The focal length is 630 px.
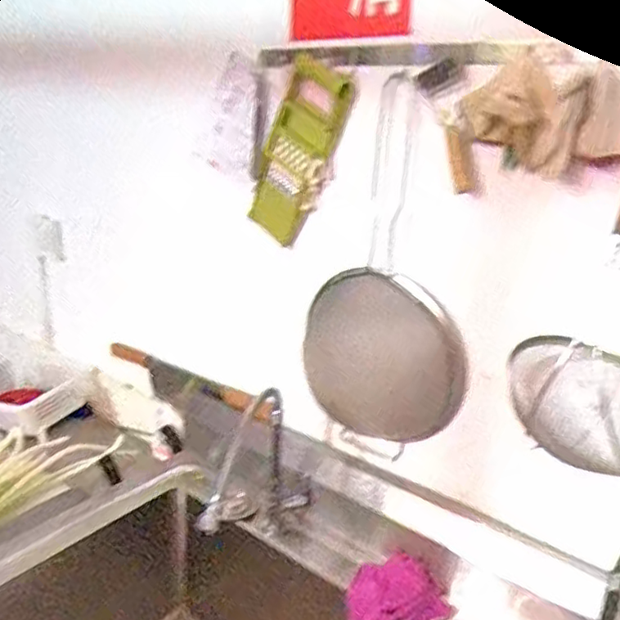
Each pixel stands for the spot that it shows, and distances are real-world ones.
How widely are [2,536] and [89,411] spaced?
440mm

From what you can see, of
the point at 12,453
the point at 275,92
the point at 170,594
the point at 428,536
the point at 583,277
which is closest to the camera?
the point at 583,277

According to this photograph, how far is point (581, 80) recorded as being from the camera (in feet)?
2.120

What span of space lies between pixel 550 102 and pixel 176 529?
902 millimetres

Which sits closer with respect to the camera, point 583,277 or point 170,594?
point 583,277

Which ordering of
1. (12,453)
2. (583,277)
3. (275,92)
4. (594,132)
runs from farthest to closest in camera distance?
(12,453) > (275,92) > (583,277) > (594,132)

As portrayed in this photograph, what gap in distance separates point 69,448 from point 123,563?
29.2cm

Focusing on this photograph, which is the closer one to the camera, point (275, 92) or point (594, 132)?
point (594, 132)

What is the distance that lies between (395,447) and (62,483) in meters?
0.659

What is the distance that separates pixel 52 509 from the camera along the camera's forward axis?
3.368ft

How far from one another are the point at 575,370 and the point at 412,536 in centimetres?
48.1

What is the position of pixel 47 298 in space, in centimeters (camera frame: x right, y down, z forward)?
(-61.5, -2.8, 147.3)

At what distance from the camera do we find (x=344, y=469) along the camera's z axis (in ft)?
3.273

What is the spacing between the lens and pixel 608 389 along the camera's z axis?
2.203 feet

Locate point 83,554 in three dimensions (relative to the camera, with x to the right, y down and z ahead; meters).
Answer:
(-0.366, 0.396, 1.018)

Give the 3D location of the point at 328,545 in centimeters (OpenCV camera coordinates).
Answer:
(3.0, 38.0, 101.2)

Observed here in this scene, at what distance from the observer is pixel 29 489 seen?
45.60 inches

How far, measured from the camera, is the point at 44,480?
1185 millimetres

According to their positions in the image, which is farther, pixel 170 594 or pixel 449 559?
pixel 170 594

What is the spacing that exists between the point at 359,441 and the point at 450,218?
16.10 inches

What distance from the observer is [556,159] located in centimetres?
68.3

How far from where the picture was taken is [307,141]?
905mm

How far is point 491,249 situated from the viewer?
0.777 m
